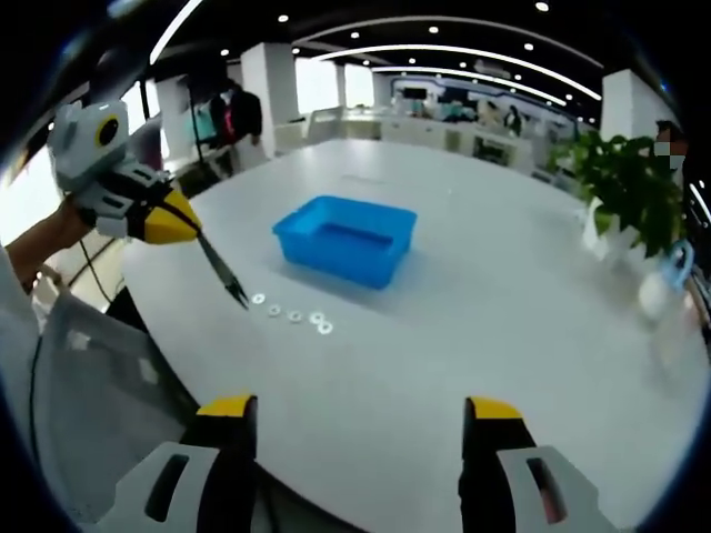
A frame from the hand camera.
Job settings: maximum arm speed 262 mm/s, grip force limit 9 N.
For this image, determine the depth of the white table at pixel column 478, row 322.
243 millimeters
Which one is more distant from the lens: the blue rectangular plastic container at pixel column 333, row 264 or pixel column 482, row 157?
Pixel column 482, row 157
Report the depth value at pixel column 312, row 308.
268 millimeters
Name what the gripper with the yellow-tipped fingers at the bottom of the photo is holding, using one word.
Nothing
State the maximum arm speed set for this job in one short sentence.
The maximum arm speed is 262 mm/s.
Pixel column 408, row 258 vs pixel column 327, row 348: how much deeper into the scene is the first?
100 millimeters
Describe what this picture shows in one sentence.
A fisheye view shows a white table with a blue plastic container and a few small white rings on it, a hand-held device with dark tweezers at the left, and a potted plant at the right in a large indoor room.
